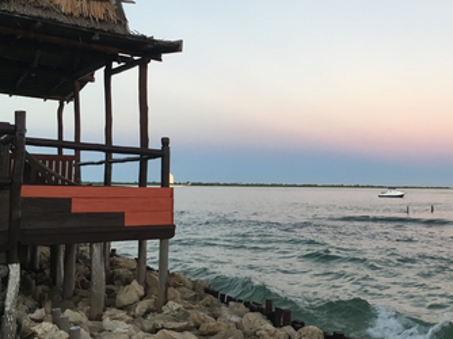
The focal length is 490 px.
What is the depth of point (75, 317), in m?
7.36
